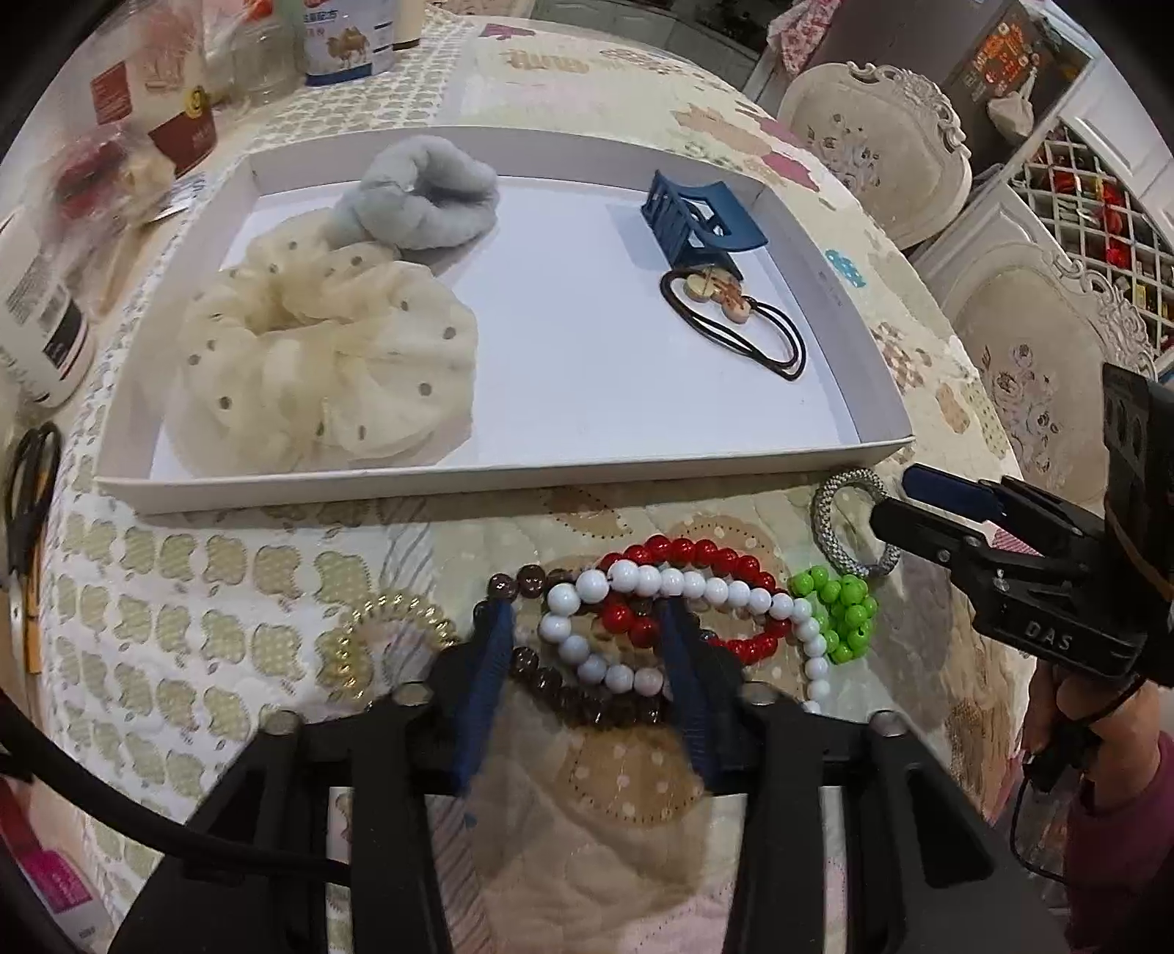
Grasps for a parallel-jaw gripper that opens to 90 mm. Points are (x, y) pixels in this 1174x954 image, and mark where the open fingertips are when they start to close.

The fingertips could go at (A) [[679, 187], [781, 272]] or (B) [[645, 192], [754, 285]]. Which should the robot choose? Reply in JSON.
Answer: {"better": "B", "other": "slips"}

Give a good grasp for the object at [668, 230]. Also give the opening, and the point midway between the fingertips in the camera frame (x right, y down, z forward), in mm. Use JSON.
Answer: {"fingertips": [[660, 262], [750, 258]], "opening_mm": 69, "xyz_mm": [67, -128, 217]}

